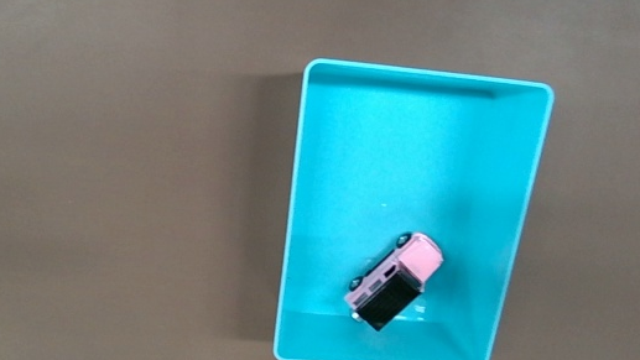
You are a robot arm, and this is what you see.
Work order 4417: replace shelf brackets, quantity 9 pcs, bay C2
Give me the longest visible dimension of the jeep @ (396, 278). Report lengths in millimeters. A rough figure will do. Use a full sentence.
Taking its longest dimension, the jeep @ (396, 278) measures about 128 mm.

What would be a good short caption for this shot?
Toy car in a turquoise bin

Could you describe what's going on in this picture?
A turquoise rectangular bin sits on a plain brownish surface, seen from above. Inside it, near the lower end, is a small pink and black toy vehicle. The rest of the bin is empty.

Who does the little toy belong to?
The photo can't tell me that.

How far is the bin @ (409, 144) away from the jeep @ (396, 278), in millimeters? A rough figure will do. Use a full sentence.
Measured in 3D, the distance from the bin @ (409, 144) to the jeep @ (396, 278) is 156 mm.

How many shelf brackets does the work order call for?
9 pcs

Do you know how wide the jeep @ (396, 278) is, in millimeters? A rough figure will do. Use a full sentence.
In reality, the jeep @ (396, 278) is 58 mm wide.

